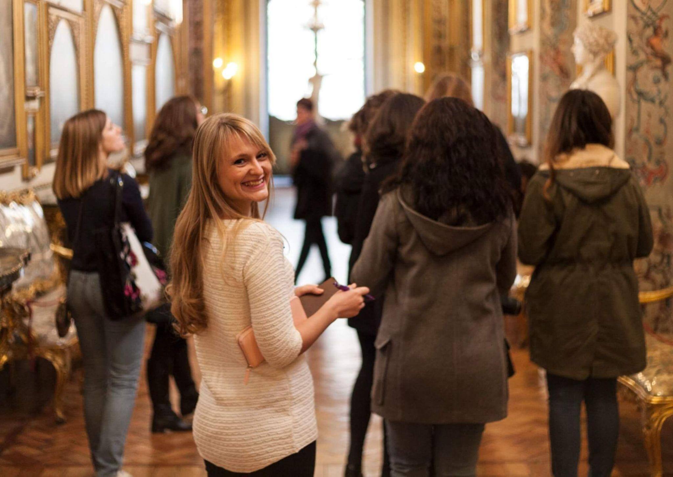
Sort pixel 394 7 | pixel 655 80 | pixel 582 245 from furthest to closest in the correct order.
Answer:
pixel 394 7 > pixel 655 80 > pixel 582 245

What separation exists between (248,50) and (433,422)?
19.2 metres

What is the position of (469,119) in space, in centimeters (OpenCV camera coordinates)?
(42, -38, 266)

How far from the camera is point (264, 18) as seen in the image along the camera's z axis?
2155 cm

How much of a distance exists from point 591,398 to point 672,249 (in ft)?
7.40

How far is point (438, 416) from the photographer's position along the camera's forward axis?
109 inches

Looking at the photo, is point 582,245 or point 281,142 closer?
point 582,245

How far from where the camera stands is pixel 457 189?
2656 mm

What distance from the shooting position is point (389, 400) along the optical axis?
9.25ft

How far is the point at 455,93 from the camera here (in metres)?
4.32

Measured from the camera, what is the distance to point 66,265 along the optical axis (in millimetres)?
5734

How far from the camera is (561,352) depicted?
3.34m

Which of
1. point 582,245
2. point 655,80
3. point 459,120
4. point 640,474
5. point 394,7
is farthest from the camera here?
point 394,7

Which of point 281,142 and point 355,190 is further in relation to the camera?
point 281,142

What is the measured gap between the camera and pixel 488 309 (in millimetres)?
2791

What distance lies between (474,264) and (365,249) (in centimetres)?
37

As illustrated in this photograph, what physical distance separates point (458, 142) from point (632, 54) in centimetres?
337

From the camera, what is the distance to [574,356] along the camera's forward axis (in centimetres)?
331

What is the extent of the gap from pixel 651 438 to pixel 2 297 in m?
3.01

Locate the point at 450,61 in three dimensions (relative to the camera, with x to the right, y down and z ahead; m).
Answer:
(2.27, -3.53, 16.81)

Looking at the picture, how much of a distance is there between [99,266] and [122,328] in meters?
0.30

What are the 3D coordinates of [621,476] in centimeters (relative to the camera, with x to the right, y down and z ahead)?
(137, 115, 405)

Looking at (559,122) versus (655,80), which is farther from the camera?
(655,80)
